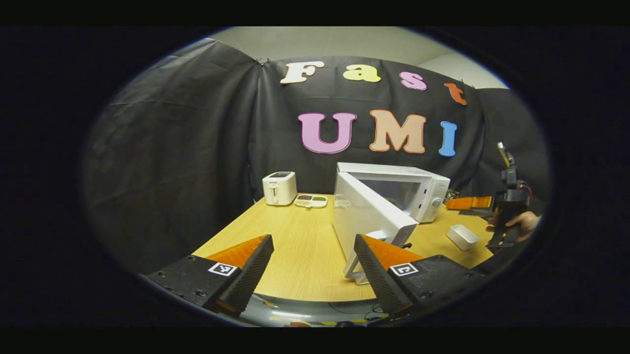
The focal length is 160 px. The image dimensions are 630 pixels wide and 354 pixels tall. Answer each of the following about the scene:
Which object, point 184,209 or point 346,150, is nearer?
point 184,209

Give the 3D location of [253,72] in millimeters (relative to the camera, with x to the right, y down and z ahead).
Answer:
(-365, -724, 667)

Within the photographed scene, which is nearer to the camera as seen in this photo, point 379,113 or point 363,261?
point 363,261

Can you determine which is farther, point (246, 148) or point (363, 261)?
point (246, 148)

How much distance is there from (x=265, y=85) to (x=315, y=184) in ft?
2.437

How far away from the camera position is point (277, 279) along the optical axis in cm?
26.5

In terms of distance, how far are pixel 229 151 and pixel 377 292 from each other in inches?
31.91

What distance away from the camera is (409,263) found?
0.232ft

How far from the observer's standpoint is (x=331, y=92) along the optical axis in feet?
2.389

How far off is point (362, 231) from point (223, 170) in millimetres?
687

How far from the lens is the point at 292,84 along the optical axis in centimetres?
73.8

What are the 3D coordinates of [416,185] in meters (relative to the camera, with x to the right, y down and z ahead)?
(0.374, 0.021, 0.496)

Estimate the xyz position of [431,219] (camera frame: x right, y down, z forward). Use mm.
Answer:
(459, 176, 475)

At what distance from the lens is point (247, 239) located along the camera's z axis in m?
0.403

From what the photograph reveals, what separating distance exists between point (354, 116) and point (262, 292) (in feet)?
2.874

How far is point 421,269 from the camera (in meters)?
0.061

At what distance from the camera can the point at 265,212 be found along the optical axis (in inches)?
23.91

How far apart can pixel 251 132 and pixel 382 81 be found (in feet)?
2.711

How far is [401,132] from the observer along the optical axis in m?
0.735

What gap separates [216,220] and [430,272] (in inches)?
32.41

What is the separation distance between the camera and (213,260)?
7.1cm

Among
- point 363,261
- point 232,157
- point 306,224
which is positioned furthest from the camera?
point 232,157

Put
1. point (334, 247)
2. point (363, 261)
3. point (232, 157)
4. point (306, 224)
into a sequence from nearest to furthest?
point (363, 261) < point (334, 247) < point (306, 224) < point (232, 157)
